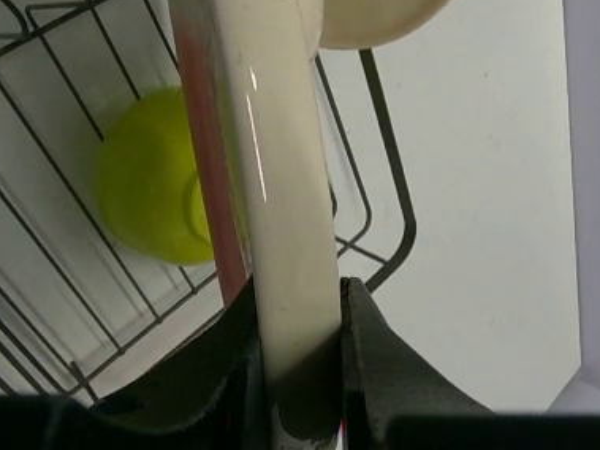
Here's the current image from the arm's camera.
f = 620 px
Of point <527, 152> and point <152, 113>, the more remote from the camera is point <527, 152>.
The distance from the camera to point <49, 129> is 14.1 inches.
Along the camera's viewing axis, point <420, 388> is 3.2 inches out.
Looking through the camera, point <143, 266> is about 16.7 inches away.
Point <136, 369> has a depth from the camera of 17.6 inches.
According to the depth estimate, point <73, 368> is 16.3 inches from the camera.
